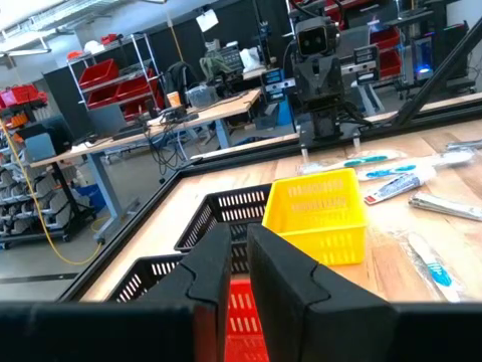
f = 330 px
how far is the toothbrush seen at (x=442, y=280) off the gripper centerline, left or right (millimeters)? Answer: Right by 203 millimetres.
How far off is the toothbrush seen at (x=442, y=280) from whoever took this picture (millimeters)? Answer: 295 millimetres.
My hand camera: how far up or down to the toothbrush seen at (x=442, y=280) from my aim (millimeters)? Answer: Down by 128 millimetres.
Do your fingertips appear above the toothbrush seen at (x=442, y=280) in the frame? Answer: Yes.
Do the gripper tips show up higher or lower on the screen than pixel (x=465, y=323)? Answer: Higher.
